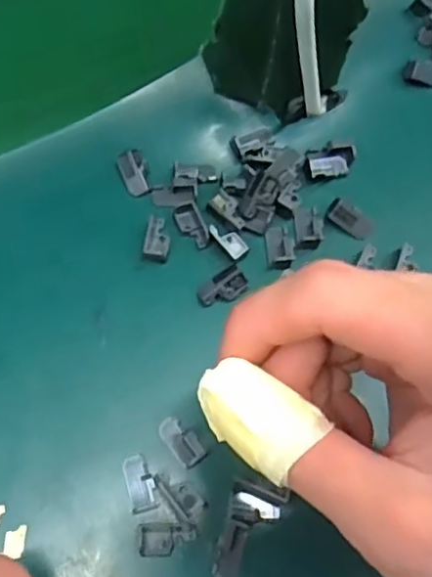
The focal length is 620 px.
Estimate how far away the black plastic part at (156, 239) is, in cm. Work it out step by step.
Endpoints: (162, 218), (153, 261)
True size ≈ 2.0 cm
Size in the image = √((162 - 153)² + (261 - 218)²) = 44 px
Depth = focal length × true size / size in the image = 620 × 2.0 / 44 = 28.2 cm
